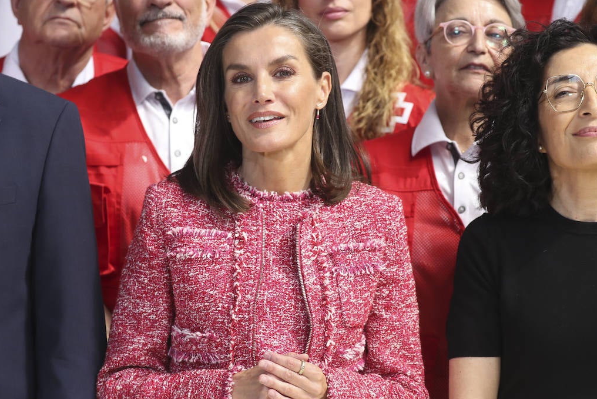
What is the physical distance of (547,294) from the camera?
15.1ft

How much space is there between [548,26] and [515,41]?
0.11 metres

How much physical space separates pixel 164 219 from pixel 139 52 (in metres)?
2.05

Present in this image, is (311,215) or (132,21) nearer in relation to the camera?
(311,215)

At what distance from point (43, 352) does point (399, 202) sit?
3.18 feet

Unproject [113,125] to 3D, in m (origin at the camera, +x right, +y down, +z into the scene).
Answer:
(-0.57, -0.23, 6.16)

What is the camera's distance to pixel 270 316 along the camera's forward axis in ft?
14.5

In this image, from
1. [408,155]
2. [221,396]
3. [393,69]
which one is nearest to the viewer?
[221,396]

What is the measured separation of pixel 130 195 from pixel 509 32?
1.25 meters

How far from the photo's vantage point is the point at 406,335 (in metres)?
4.66

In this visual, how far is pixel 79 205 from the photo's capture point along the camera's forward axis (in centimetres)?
450

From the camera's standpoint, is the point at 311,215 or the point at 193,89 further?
the point at 193,89

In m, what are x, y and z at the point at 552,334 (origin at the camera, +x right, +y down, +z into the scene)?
(0.57, 0.30, 4.53)

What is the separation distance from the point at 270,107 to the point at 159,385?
73 centimetres

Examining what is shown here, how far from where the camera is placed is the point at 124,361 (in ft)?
14.5

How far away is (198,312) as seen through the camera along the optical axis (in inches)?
175

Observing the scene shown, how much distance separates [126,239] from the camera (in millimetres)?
5827

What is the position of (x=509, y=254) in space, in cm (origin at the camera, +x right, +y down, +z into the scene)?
(50, 13, 475)

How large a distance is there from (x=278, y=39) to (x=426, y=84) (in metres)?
3.14

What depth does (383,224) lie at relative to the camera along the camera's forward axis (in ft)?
15.4

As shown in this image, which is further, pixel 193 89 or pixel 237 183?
pixel 193 89

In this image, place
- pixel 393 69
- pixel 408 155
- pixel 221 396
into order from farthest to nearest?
pixel 393 69
pixel 408 155
pixel 221 396

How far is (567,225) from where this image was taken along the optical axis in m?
4.78
